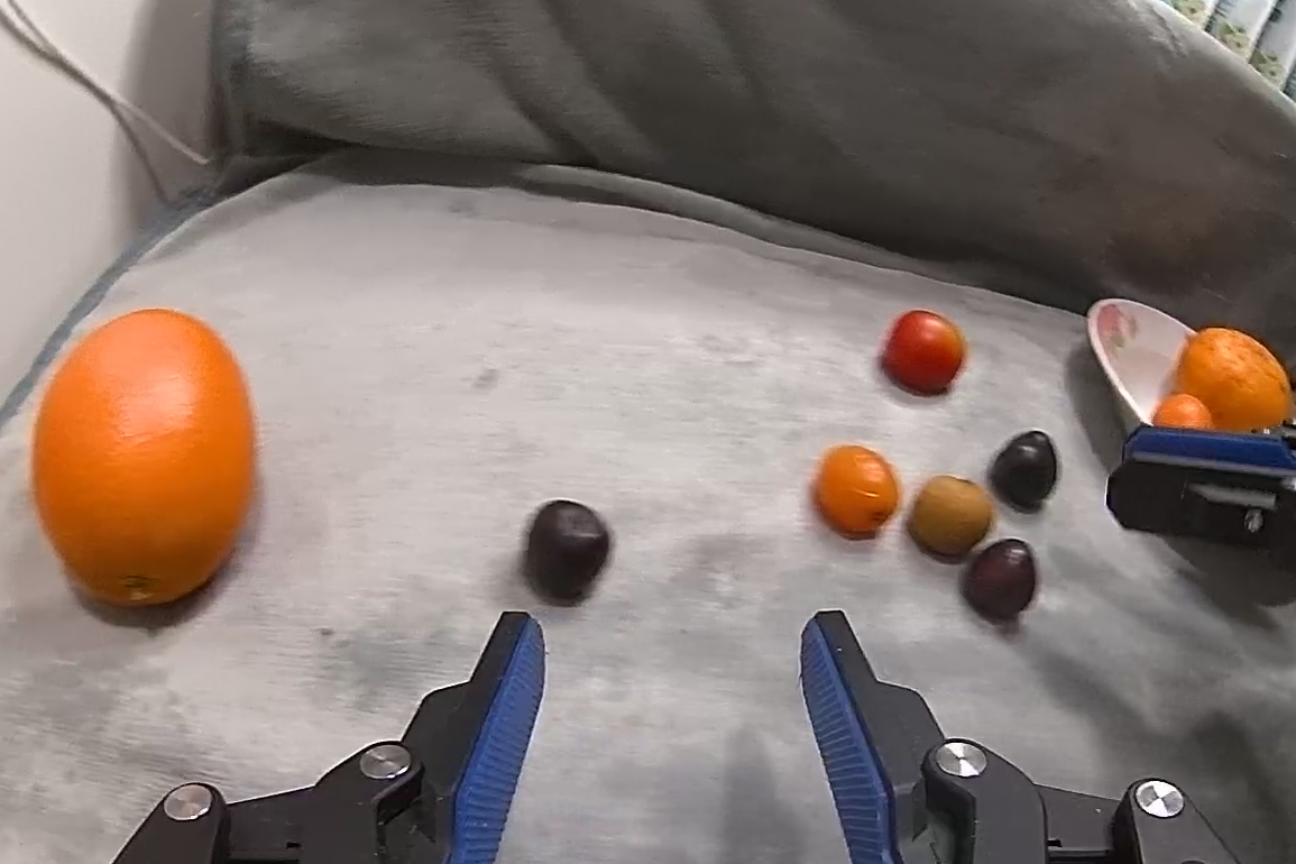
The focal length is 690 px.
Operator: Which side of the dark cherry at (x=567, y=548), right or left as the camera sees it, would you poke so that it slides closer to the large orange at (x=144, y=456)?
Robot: Right
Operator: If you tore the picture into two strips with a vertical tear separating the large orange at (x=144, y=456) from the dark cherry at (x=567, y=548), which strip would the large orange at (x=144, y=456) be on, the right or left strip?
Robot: Left
